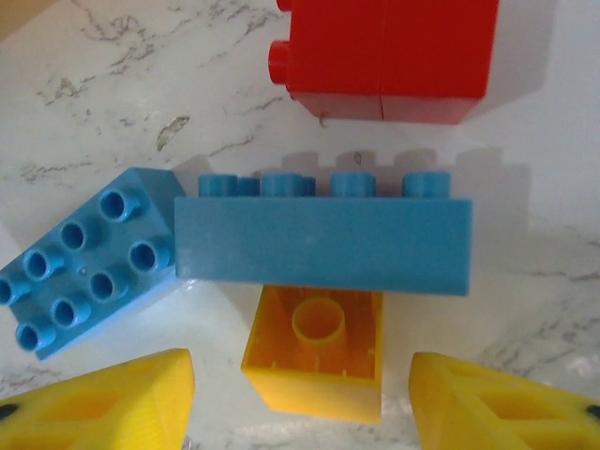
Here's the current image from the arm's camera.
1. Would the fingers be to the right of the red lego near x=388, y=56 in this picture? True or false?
False
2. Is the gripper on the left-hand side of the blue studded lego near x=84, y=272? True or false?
False
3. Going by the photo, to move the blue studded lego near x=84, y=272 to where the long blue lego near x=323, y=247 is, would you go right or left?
Right
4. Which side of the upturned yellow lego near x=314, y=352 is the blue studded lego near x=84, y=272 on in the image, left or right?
Left
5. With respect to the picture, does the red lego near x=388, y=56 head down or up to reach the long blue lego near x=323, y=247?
Down
